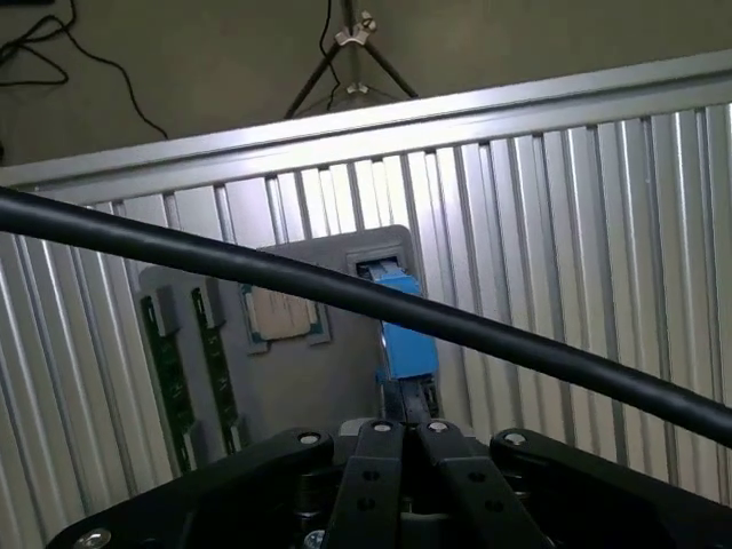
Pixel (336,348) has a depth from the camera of 342 millimeters.
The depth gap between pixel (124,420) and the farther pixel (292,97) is 806 millimeters.
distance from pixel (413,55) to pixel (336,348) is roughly 1046 millimeters
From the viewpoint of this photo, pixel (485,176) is 339 millimeters away.
